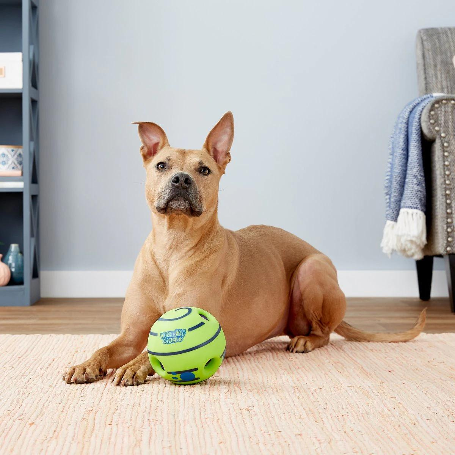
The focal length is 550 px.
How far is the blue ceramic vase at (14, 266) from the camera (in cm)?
374.0
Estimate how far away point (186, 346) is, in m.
1.658
